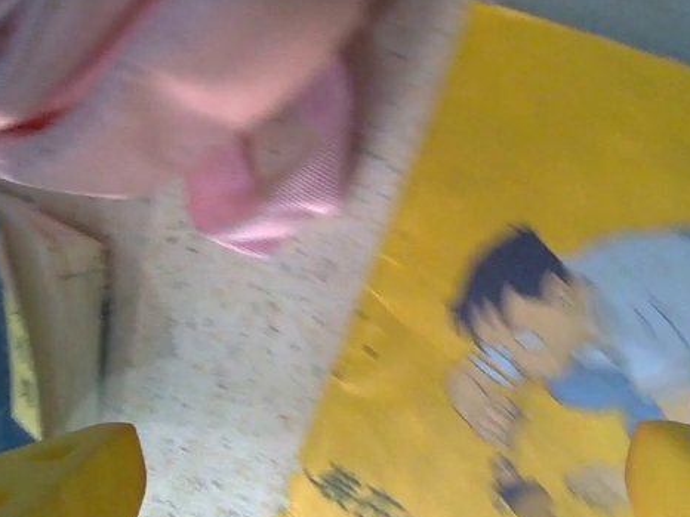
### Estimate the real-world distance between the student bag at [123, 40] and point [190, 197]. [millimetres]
75 mm

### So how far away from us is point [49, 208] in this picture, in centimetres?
27.4 cm

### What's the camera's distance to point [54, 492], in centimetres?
7.4 cm

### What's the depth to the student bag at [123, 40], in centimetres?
13.4 cm

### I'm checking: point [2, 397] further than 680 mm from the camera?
No

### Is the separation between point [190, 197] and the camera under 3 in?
No

